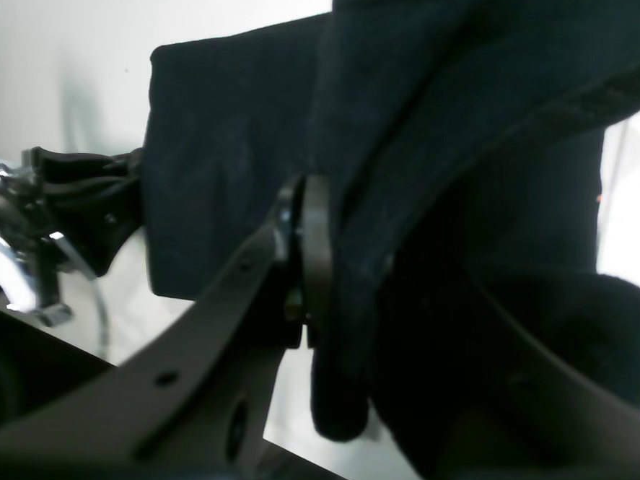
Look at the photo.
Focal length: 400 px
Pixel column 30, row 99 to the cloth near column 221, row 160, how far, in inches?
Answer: roughly 9.9 inches
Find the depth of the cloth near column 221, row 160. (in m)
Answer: roughly 0.254 metres
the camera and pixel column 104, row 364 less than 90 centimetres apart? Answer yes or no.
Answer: yes
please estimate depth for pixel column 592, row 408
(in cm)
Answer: roughly 5.1 centimetres
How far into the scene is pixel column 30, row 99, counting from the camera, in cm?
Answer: roughly 37.9 centimetres
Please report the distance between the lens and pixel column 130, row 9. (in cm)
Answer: roughly 30.2 centimetres
